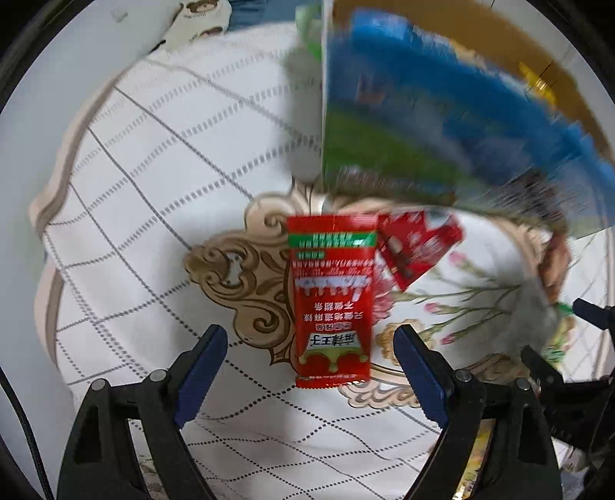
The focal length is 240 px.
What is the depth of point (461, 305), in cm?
15.3
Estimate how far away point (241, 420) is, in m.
0.16
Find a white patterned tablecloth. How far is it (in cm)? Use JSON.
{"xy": [153, 192], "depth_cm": 15.0}
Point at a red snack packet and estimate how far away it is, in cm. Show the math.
Position in the image: (332, 300)
Edge pixels: (292, 301), (373, 301)
Apparent size = 373 - 292 = 81 px
Physical size ≈ 5.4 cm
Depth = focal length · physical size / apparent size = 240 · 5.4 / 81 = 16.0 cm
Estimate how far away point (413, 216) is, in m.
0.15
